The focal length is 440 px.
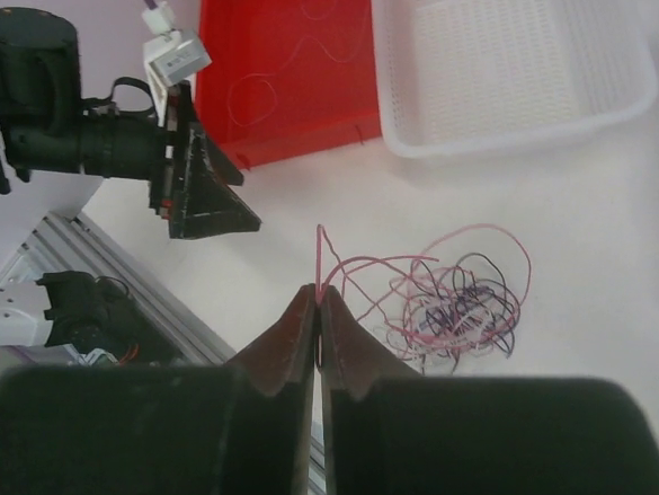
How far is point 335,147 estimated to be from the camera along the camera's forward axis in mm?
633

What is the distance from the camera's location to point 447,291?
52.1cm

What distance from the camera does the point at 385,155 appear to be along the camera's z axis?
0.61 m

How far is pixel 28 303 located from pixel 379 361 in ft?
1.72

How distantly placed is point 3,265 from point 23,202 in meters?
0.12

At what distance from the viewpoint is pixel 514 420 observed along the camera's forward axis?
0.105ft

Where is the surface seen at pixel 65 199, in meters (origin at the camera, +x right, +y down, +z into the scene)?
(-0.483, -0.089, 0.787)

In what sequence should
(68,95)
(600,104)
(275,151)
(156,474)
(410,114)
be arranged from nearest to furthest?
(156,474) < (68,95) < (600,104) < (410,114) < (275,151)

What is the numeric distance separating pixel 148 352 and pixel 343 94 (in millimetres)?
468

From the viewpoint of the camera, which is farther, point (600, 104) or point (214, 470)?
point (600, 104)

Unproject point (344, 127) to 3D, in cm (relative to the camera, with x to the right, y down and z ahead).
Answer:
(1.9, -15.6, 57.3)

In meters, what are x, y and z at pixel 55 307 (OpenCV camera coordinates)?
(-0.314, 0.068, 0.492)

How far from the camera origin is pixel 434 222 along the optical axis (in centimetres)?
55.6

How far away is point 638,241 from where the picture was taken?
0.48 m

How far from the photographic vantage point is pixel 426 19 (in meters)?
0.67

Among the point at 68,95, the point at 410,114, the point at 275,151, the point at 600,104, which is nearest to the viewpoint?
the point at 68,95

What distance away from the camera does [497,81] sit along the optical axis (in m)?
0.59

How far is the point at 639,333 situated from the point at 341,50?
55.4 centimetres

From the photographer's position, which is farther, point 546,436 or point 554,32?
point 554,32

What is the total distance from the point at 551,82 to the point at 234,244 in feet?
1.57

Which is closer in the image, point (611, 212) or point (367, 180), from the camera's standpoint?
point (611, 212)

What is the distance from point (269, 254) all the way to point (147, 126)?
0.28 metres

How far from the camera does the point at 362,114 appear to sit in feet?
1.80
